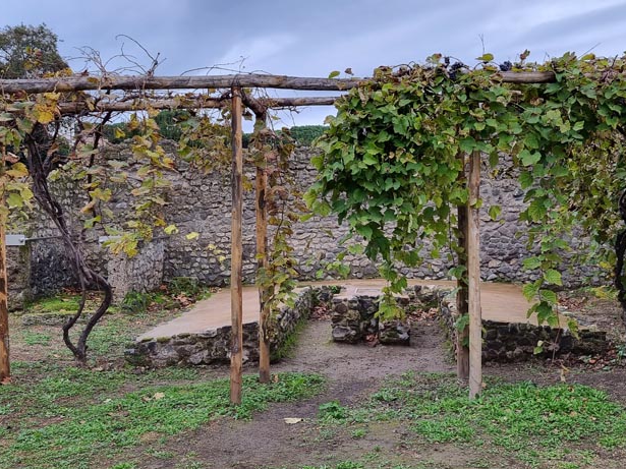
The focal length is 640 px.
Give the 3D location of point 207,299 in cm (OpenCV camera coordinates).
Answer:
(-164, 102, 1028)

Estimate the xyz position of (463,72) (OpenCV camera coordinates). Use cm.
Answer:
(99, -106, 414)

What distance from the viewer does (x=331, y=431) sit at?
158 inches

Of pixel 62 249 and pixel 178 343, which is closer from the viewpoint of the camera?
pixel 178 343

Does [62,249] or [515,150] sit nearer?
[515,150]

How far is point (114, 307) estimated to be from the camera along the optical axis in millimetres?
9436

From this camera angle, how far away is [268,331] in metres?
5.25

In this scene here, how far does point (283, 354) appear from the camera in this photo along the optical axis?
6.55 m

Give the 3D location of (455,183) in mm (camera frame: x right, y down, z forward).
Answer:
(1009, -360, 4484)

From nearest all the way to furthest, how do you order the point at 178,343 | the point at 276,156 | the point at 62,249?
the point at 276,156
the point at 178,343
the point at 62,249

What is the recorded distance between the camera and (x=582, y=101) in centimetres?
410

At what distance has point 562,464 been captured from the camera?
3.25m

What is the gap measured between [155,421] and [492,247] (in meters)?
7.88

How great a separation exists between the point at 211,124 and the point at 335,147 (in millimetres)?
1376

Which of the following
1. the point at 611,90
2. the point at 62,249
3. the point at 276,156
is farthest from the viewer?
the point at 62,249

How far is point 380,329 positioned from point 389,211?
313 centimetres

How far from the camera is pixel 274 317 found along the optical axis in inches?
208

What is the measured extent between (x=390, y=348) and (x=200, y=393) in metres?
2.57

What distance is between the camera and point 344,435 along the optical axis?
393 cm

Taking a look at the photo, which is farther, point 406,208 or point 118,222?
point 118,222

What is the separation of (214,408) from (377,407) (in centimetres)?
114

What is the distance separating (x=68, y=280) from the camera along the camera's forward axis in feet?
37.1

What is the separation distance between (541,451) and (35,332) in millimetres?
6357
